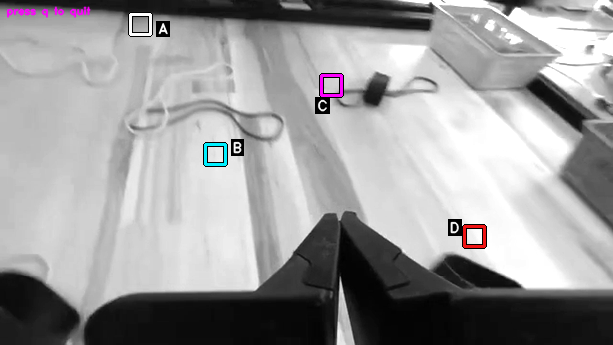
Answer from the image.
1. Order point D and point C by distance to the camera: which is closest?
point D
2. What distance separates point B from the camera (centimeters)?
around 26.3 cm
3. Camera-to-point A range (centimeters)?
around 39.3 cm
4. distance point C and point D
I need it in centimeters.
around 21.9 cm
